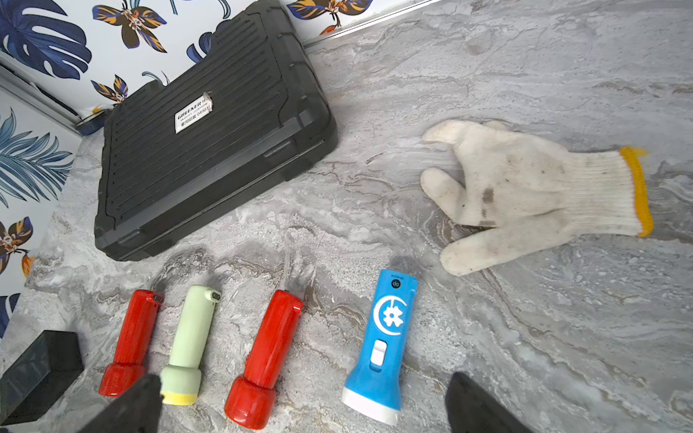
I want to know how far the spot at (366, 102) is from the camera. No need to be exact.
Roughly 0.41 metres from the viewpoint.

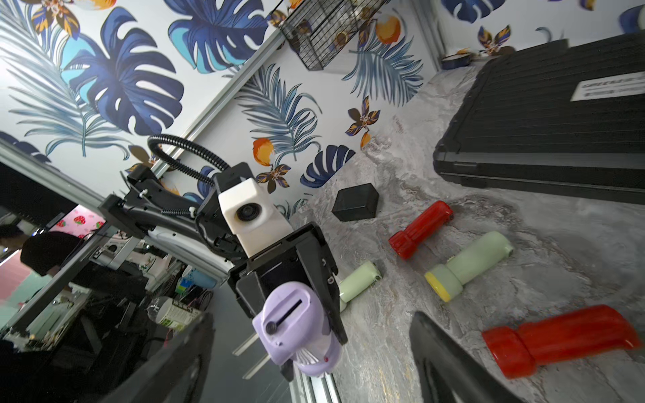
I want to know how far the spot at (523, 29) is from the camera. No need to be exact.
Roughly 0.54 metres from the viewpoint.

